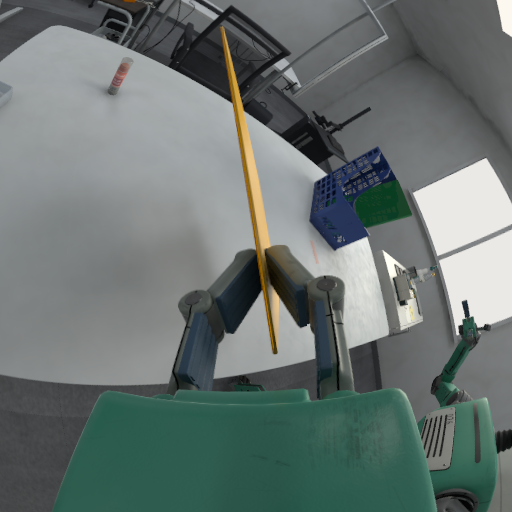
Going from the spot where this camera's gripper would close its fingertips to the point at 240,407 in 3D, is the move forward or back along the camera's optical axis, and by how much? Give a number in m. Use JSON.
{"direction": "back", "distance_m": 0.086}

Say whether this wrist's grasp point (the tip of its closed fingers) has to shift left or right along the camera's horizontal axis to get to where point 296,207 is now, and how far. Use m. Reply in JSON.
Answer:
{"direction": "right", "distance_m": 0.123}

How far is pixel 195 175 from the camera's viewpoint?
47.3cm

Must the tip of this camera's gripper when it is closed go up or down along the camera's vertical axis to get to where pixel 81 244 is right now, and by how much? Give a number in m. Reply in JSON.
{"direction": "up", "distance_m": 0.025}

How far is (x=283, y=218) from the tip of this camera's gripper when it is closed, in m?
0.547

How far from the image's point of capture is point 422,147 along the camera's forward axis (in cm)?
252.6

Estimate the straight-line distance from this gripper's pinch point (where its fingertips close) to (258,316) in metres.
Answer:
0.356

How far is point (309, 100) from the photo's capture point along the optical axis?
377.7 cm

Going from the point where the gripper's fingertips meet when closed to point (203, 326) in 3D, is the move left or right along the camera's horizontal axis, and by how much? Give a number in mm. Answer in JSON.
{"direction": "left", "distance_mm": 25}

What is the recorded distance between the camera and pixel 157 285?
339 millimetres

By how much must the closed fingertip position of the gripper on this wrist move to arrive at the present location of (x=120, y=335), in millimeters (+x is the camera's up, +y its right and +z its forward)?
(-97, -185, 146)

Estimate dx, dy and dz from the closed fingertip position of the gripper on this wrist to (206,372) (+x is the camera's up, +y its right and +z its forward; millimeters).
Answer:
(-33, -23, -48)

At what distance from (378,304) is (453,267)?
6.527 ft

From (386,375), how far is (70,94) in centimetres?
340.8

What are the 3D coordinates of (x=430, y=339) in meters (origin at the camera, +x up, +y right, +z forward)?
(-0.960, 2.007, 2.136)

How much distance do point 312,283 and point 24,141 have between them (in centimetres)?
45.4

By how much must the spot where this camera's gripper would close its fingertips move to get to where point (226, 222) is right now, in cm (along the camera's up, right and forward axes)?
(7.9, -6.6, 36.5)

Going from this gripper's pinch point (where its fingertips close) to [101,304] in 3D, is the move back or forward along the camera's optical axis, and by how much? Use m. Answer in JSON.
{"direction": "forward", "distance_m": 0.142}

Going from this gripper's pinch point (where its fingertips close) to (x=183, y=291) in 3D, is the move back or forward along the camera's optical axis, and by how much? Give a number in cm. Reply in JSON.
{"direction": "forward", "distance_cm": 24.2}

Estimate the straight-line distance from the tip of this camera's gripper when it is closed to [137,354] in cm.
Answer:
25.7
